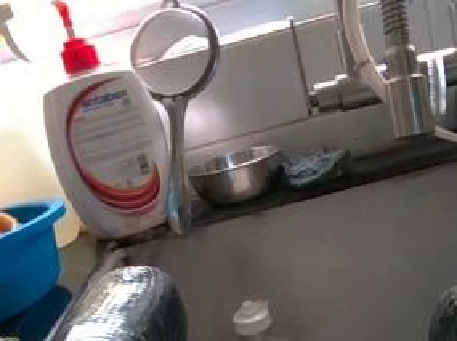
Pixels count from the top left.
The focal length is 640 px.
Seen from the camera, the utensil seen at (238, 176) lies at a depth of 53.1 centimetres.
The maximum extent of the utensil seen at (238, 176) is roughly 7.5 centimetres.
